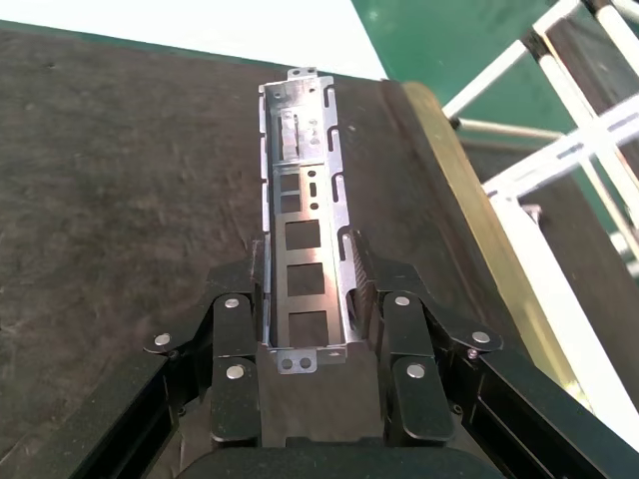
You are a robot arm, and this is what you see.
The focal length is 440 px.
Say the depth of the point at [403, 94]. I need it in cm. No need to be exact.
~36 cm
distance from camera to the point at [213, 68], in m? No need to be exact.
~0.26 m
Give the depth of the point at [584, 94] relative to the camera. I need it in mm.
~802 mm
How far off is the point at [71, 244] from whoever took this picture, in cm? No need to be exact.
~18 cm
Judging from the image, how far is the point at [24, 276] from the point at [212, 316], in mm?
~95 mm
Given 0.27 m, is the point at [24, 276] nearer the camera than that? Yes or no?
Yes
